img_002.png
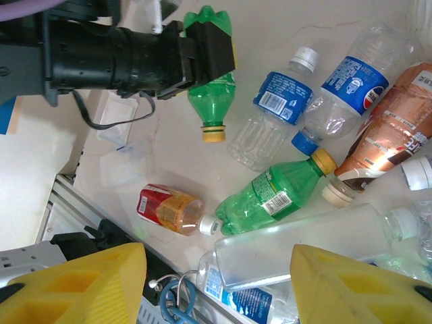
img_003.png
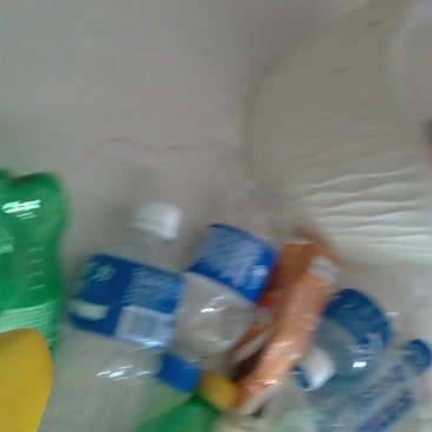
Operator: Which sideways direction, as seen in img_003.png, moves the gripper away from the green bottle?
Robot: right
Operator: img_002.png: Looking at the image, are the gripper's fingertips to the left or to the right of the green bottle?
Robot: left
